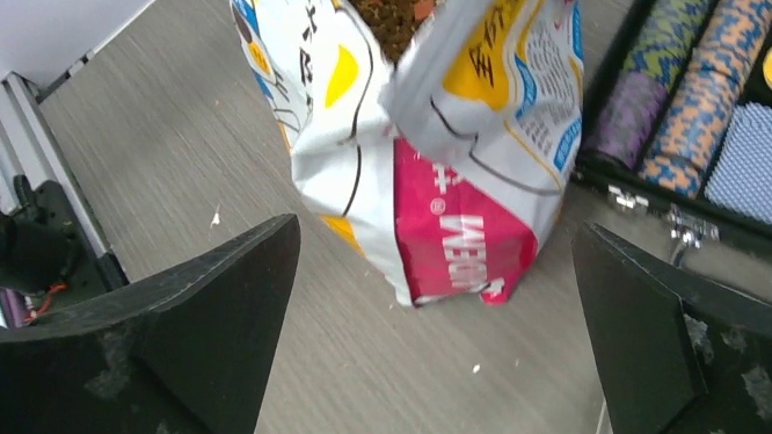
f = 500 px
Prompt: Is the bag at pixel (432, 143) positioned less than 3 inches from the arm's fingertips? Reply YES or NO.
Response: YES

